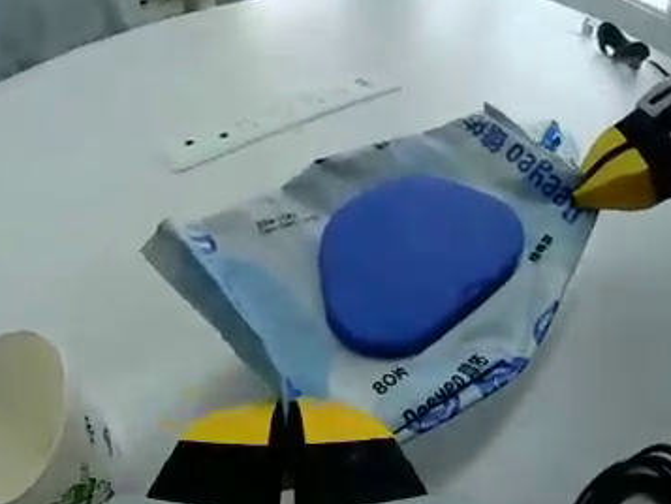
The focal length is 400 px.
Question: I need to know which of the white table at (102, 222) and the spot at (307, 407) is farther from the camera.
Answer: white table at (102, 222)

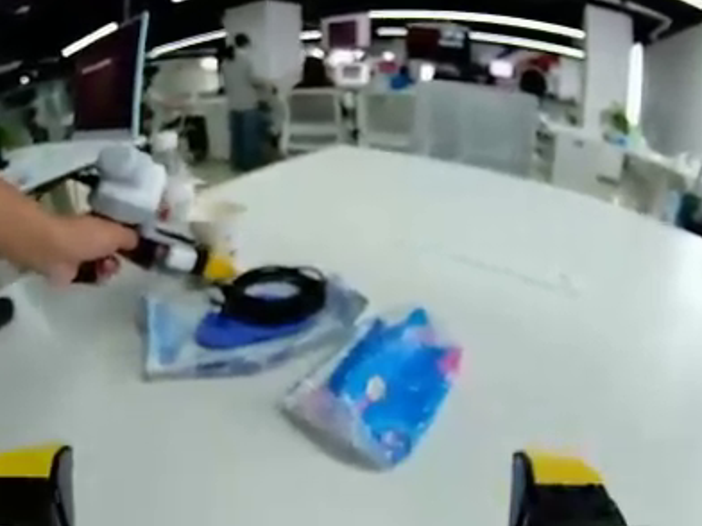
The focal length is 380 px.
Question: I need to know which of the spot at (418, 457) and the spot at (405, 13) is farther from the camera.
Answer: spot at (405, 13)

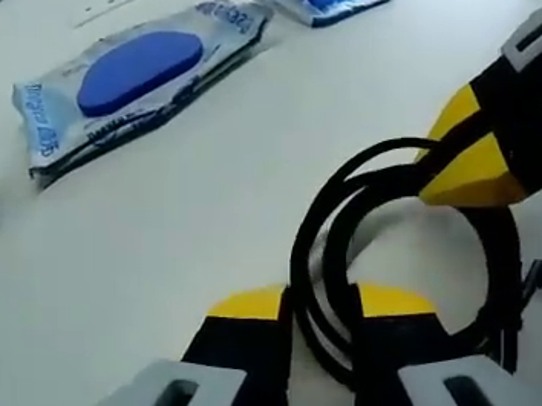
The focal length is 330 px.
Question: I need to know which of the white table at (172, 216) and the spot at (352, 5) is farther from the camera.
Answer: spot at (352, 5)

